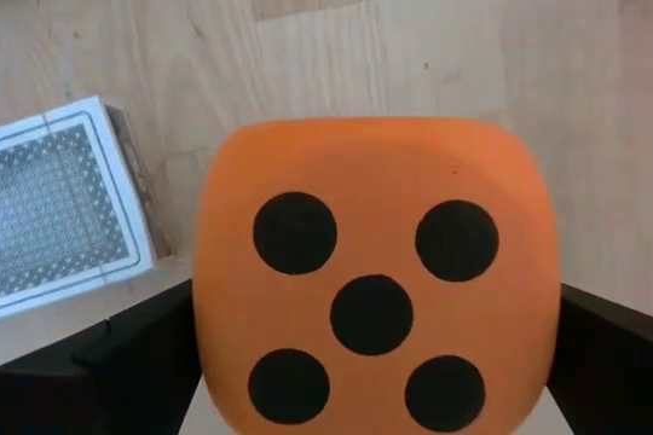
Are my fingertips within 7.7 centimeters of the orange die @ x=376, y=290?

yes

